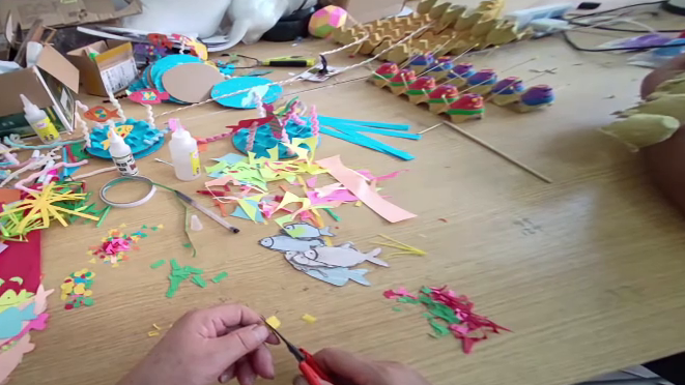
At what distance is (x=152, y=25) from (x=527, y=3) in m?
0.981

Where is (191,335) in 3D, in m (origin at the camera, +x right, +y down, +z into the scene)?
(-0.094, 0.134, 0.209)

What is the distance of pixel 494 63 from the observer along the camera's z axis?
909 mm

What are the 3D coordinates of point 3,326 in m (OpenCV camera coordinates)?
(-0.334, 0.197, 0.228)

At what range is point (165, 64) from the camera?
2.201ft

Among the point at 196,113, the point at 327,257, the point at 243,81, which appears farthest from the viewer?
the point at 243,81

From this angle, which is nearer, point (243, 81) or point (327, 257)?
point (327, 257)

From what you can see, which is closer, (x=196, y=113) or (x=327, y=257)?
(x=327, y=257)

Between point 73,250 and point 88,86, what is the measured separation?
637mm

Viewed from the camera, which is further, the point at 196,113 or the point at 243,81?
the point at 243,81

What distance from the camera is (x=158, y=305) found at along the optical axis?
303 millimetres

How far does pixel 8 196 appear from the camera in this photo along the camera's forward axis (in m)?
0.344

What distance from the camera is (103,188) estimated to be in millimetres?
413

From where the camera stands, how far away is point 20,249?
11.72 inches

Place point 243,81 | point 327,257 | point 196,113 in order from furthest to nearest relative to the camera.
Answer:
1. point 243,81
2. point 196,113
3. point 327,257

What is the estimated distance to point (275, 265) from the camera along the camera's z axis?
1.251 ft

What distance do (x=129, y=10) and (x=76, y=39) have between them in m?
0.176

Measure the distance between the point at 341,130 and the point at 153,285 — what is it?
1.526 feet

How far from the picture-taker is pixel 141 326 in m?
0.281

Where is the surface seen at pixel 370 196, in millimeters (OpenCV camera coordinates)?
(32, 8, 506)

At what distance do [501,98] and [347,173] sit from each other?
360 millimetres

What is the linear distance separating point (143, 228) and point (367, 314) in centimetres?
27.9

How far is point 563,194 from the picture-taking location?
573 mm
